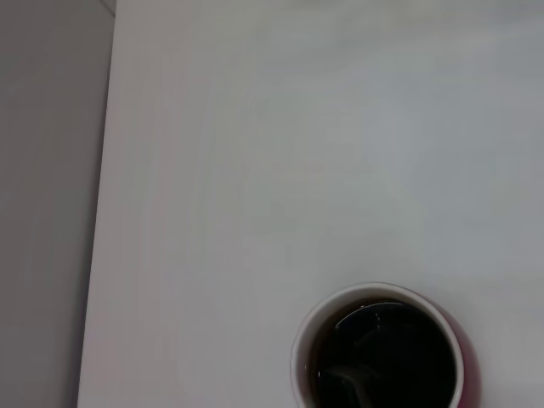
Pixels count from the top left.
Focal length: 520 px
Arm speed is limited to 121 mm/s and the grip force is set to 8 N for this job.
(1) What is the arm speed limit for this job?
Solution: 121 mm/s
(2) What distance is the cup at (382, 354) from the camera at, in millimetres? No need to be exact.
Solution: ~308 mm
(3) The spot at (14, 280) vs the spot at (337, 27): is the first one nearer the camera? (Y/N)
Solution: Y
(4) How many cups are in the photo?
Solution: There is one cup.
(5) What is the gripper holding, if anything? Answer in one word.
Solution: Nothing
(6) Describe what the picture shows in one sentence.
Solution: A cup with a pale rim and a reddish outside, containing dark liquid, sits on a plain whitish surface with a grey area along the left side.
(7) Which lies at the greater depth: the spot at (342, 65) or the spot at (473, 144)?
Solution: the spot at (342, 65)
